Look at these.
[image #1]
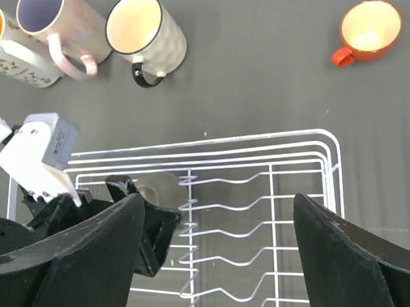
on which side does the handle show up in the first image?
right

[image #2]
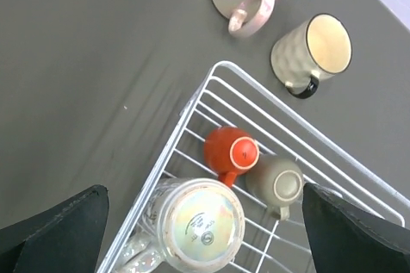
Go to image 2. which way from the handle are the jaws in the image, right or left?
right

